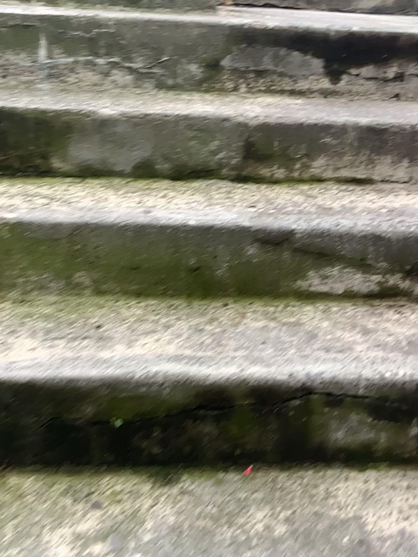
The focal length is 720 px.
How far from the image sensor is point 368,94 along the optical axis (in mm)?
1772

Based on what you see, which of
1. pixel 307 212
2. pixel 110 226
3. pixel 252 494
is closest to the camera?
pixel 252 494

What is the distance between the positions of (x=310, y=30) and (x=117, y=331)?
3.38 ft

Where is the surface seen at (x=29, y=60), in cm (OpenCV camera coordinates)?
(-44, -53, 177)

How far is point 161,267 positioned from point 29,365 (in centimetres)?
36

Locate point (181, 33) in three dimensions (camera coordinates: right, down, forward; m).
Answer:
(-0.07, -0.61, 1.79)

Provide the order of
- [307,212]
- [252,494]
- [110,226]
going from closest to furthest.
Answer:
[252,494], [110,226], [307,212]

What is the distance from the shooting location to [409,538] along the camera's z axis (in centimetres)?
104

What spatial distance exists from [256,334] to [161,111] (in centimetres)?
59

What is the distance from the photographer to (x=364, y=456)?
120cm

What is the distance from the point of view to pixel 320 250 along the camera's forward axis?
141 centimetres

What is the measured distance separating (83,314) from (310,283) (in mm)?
441

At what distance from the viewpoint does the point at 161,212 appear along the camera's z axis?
1.38m

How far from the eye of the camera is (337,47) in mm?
1851

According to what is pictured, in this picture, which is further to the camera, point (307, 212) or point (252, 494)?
point (307, 212)

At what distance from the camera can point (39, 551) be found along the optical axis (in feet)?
3.21

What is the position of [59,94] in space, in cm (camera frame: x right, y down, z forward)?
(-35, -43, 169)

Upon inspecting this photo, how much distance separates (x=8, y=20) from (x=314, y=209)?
0.91m

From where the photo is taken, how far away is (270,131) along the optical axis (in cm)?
160

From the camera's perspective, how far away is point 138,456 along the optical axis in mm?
1166

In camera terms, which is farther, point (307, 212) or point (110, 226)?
point (307, 212)

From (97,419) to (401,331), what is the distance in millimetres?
571
